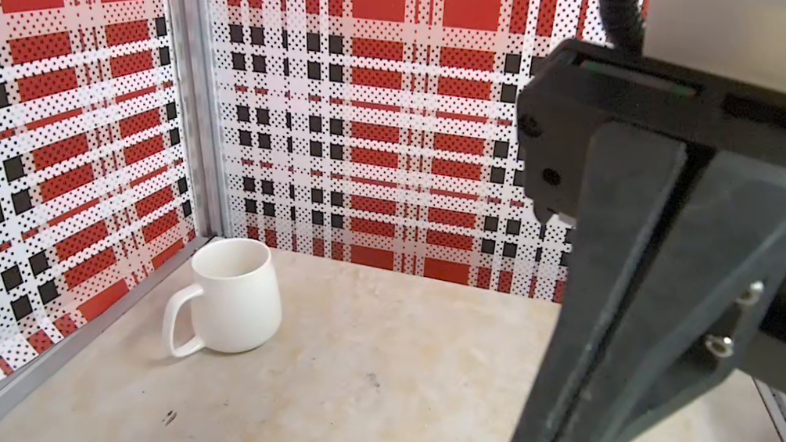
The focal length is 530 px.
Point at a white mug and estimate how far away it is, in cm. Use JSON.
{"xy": [235, 292], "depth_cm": 52.8}
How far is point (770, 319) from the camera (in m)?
0.139
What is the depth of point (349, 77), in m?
0.691
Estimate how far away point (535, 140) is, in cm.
15.0
